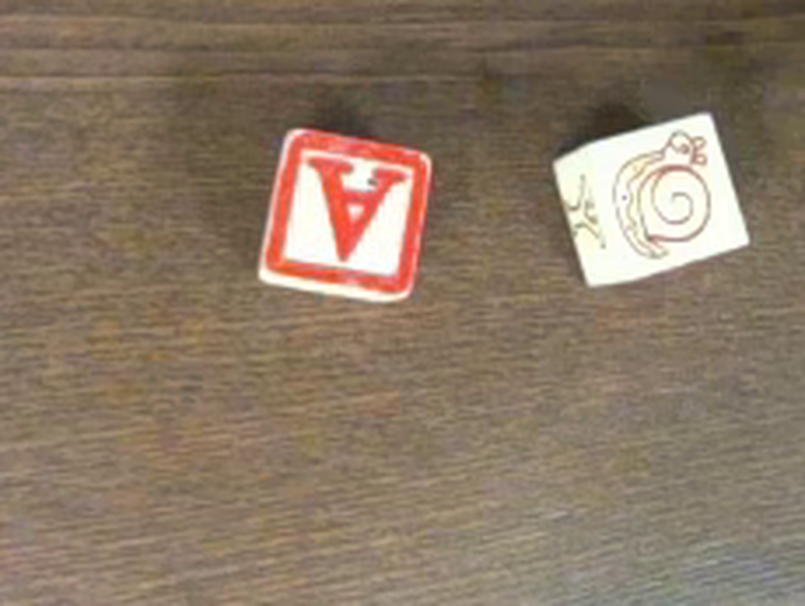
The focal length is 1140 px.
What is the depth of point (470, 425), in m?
0.257
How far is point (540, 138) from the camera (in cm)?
27.2
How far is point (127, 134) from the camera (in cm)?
24.9
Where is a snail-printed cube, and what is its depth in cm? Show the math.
Position in the image: (645, 183)
Opposite edges: (572, 224), (729, 177)
Span in pixels = √((729 − 572)² + (224 − 177)²) = 164 px
Actual span ≈ 3.6 cm
Distance = focal length × actual span / span in pixels = 1140 × 3.6 / 164 = 25.0 cm
